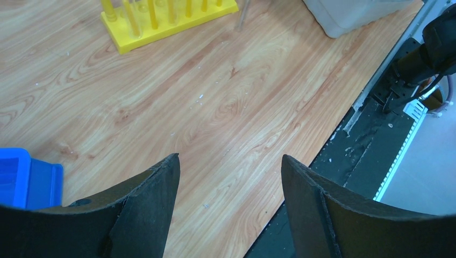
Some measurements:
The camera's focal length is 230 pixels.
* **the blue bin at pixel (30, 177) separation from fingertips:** 9.3 in
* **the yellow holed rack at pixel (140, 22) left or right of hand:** Left
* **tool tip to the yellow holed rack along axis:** 11.9 in
